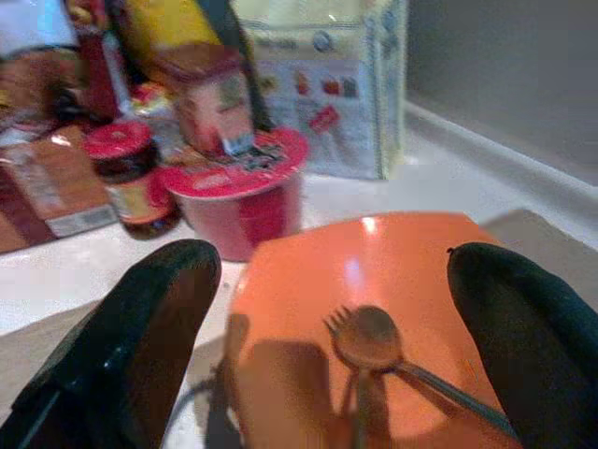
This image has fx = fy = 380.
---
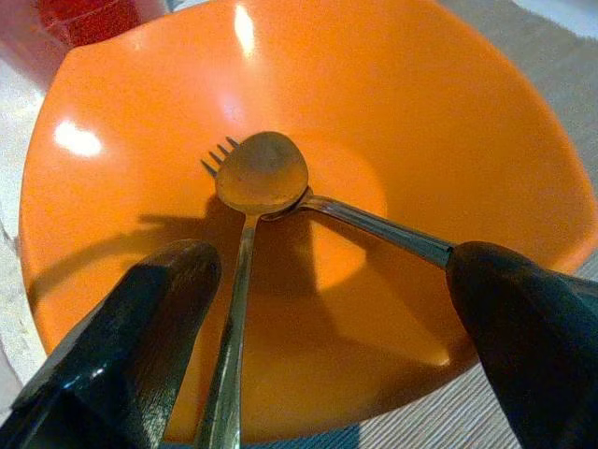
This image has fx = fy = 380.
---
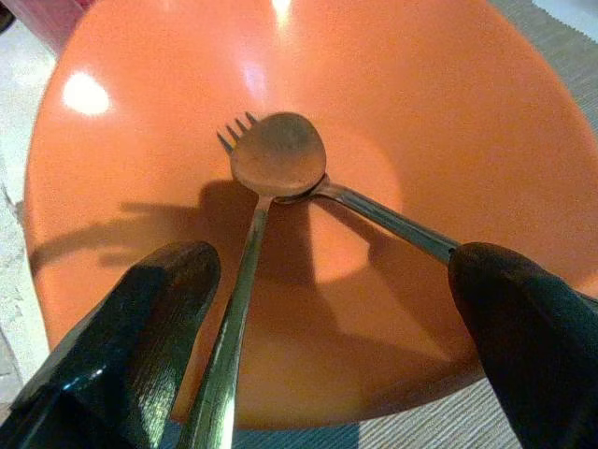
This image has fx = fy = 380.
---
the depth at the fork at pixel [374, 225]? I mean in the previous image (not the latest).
0.137 metres
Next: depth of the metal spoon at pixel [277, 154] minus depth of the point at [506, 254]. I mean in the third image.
0.087 metres
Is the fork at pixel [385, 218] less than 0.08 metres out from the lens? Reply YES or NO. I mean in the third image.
NO
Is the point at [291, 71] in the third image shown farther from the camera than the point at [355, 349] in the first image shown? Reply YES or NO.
NO
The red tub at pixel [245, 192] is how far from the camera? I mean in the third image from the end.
0.300 metres
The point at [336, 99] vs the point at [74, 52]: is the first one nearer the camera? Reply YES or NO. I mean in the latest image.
NO
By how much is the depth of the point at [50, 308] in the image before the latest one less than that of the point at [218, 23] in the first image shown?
0.293 metres
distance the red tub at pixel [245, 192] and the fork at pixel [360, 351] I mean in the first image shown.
0.146 metres
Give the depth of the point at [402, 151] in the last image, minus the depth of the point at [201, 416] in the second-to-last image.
0.095 metres
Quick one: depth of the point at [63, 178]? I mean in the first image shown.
0.374 metres
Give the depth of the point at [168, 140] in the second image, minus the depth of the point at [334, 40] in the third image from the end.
-0.157 metres
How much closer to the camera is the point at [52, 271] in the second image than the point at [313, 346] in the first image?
0.137 metres
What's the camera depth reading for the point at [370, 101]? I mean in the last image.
0.185 metres
